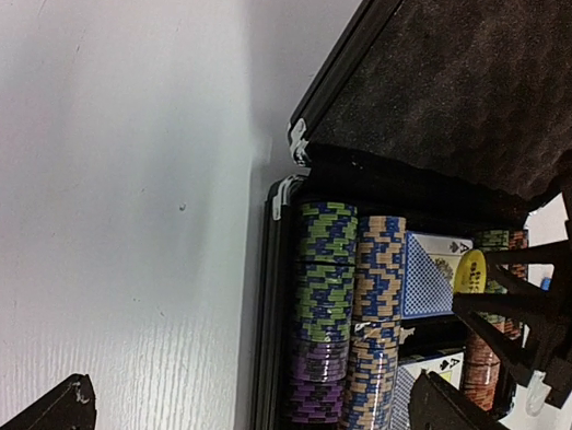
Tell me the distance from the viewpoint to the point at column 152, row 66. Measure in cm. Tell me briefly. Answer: 21.6cm.
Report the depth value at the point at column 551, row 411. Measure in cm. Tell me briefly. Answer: About 45.1cm from the camera.
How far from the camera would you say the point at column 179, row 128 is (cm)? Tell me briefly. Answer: Approximately 22.1cm.
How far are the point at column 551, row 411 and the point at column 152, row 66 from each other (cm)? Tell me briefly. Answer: Around 71.5cm.
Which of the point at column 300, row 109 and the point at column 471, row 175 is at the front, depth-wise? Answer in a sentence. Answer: The point at column 300, row 109 sits closer.
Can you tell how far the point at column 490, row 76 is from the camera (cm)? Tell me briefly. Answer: Roughly 19.6cm from the viewpoint.
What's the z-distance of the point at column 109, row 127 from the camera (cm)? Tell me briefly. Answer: Around 20.1cm.
